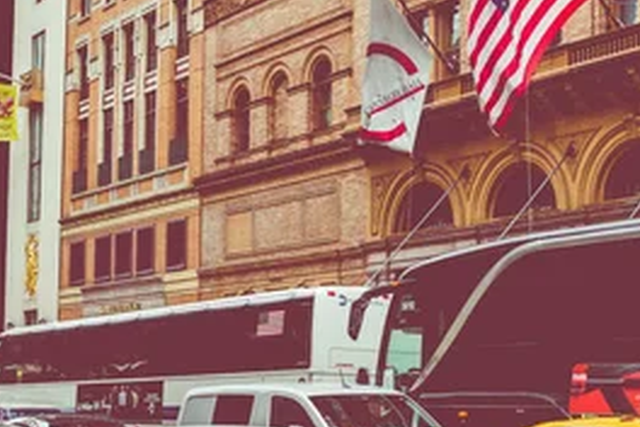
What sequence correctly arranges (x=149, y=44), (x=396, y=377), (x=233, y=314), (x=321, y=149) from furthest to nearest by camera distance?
(x=149, y=44)
(x=321, y=149)
(x=233, y=314)
(x=396, y=377)

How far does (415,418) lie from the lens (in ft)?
49.3

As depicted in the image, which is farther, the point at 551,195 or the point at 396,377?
the point at 551,195

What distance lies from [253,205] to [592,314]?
78.5 ft

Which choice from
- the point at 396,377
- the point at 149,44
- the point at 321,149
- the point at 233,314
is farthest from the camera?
the point at 149,44

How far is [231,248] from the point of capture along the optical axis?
129ft

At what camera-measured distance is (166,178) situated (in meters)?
43.6

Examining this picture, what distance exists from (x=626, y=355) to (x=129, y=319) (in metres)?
16.6

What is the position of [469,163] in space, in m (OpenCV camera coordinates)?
(3.63, -1.21, 30.21)

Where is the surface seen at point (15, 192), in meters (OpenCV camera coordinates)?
(-13.08, -0.85, 55.91)

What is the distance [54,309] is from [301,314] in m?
29.3

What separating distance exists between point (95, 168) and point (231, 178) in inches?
447

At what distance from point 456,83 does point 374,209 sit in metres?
4.69

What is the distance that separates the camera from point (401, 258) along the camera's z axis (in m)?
31.5

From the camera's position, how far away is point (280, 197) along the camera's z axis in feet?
122

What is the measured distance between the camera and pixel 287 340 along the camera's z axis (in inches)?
921

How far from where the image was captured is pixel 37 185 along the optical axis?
54.2m

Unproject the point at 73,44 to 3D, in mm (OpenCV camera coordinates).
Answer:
(-9807, -6746, 51926)

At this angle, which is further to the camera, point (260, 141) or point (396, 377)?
point (260, 141)

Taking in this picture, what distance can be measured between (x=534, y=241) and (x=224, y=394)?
4.48 metres

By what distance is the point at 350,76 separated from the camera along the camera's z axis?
34307 mm

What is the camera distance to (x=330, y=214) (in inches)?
1374

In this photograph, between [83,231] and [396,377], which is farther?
[83,231]
